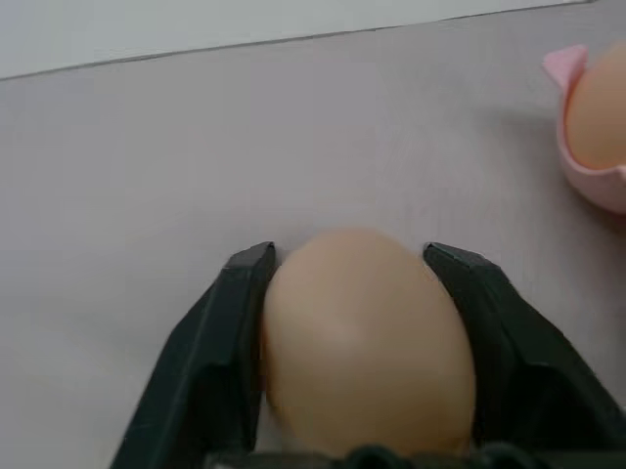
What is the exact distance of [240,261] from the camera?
0.08 metres

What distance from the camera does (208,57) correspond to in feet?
0.45

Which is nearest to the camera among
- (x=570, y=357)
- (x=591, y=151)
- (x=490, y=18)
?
(x=570, y=357)

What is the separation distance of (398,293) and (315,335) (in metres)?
0.02

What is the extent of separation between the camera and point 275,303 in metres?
0.07

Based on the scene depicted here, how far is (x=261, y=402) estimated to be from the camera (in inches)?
2.93

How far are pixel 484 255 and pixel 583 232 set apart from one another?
0.094 feet

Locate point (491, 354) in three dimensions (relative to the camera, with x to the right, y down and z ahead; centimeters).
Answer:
(3.1, 2.1, 6.7)

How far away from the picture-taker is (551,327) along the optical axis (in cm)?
6.5

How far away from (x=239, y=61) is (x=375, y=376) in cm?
11.8

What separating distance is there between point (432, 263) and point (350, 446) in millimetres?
53

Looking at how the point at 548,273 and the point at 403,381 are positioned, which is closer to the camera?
the point at 403,381

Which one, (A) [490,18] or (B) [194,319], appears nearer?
(B) [194,319]

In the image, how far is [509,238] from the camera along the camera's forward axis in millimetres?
101

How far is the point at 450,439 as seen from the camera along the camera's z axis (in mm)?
64

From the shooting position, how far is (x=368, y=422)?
6.3 cm

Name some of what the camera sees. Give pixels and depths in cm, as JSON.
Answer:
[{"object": "light orange loose egg", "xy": [367, 343], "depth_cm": 6.5}]

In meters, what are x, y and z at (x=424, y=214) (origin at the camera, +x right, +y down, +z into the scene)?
(0.031, -0.006, 0.107)
